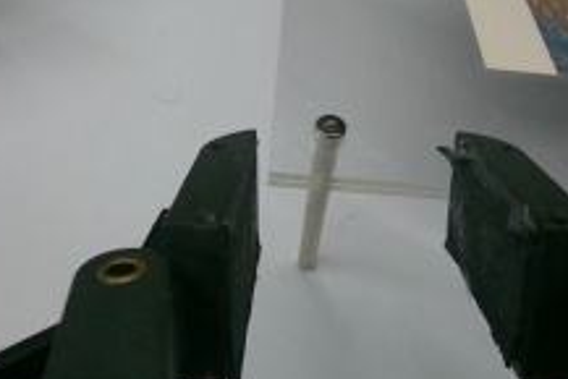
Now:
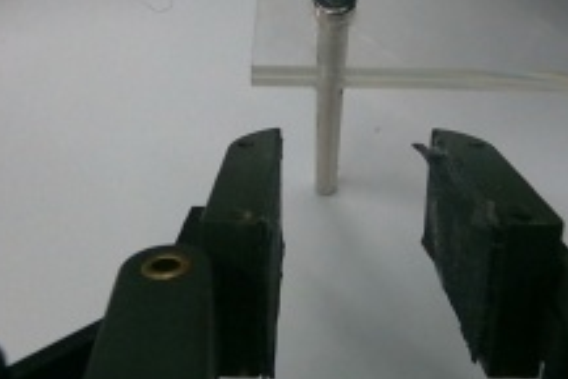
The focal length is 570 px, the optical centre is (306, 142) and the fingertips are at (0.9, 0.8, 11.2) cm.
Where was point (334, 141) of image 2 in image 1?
[317, 227]
